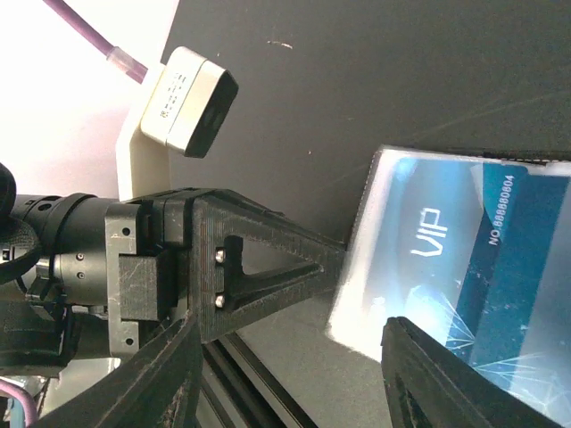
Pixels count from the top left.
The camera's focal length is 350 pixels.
The vector from the surface at (x=175, y=171) to the surface at (x=92, y=294) has a length of 25.3 cm.
The vector from the surface at (x=561, y=313) to the surface at (x=451, y=392) has a length of 7.8 cm.
The vector from the surface at (x=19, y=35) to the surface at (x=215, y=365) has a length of 52.6 cm.
Between the surface at (x=498, y=293) and the surface at (x=92, y=294), the one more in the foreground is the surface at (x=498, y=293).
The depth of the surface at (x=19, y=35) is 47.9 cm.
From where the picture was taken, the surface at (x=215, y=365) is about 26.4 cm away.
Of the surface at (x=561, y=313) and the surface at (x=175, y=171), the lower depth value goes to the surface at (x=561, y=313).
